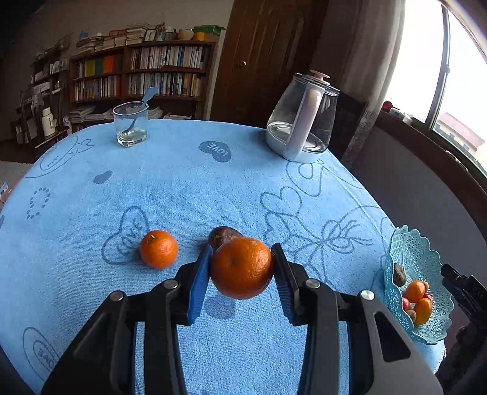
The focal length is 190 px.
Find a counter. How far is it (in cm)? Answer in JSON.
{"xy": [182, 188], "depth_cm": 25.5}
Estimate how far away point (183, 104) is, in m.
1.50
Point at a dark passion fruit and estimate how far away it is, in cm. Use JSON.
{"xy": [222, 235], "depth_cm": 18.5}
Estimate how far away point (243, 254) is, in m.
0.10
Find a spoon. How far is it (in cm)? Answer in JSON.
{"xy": [131, 128], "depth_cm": 29.8}
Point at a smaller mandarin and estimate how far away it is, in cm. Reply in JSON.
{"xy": [158, 249], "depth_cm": 15.6}
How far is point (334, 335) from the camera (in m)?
0.04
